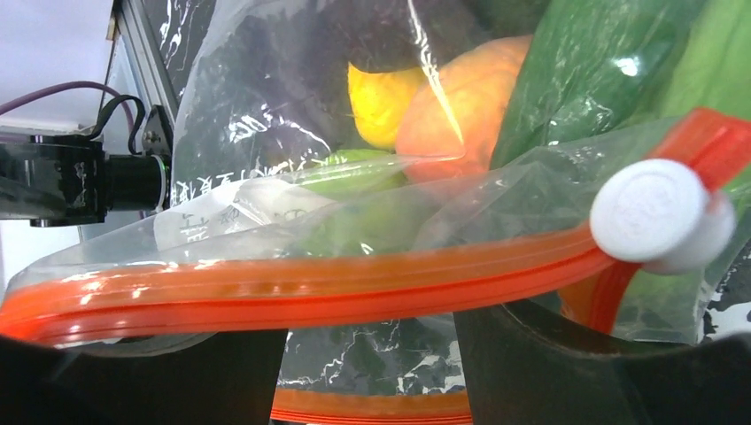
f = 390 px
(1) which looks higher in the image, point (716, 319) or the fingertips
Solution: The fingertips
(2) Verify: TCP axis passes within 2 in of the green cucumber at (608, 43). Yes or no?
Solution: No
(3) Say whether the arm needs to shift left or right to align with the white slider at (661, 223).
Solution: Right
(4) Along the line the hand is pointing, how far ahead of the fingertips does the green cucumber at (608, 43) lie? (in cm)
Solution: Approximately 2.2 cm
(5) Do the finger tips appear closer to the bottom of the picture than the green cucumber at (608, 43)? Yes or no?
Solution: Yes
